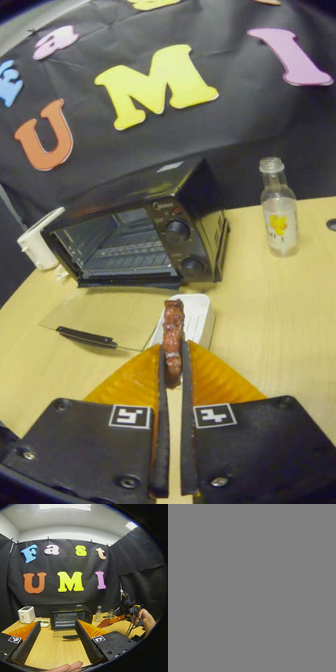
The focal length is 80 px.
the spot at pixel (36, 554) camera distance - 784 millimetres
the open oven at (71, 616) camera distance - 713 millimetres
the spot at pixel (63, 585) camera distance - 892 millimetres
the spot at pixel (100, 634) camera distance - 90 millimetres
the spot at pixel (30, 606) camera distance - 699 millimetres
